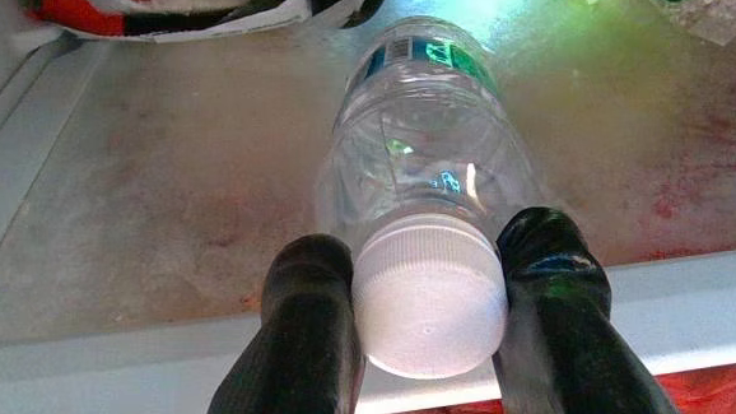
Q1. I'd like to know the width of the white cap. [millimeters] Leave out the unit.
A1. 26

Q2. How far into the scene is the white cap, counting from the camera (millimeters)? Leave out the unit.
A2. 86

